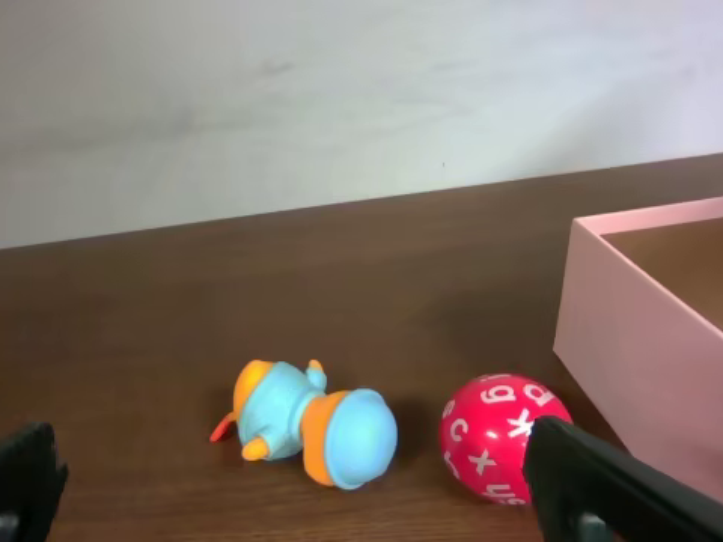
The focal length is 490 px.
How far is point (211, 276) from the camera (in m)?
0.51
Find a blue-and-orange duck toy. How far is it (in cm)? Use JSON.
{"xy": [291, 419], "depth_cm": 28.1}
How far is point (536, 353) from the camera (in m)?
0.34
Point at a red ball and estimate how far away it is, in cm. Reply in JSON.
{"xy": [493, 408], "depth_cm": 23.8}
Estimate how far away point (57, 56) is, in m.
0.55
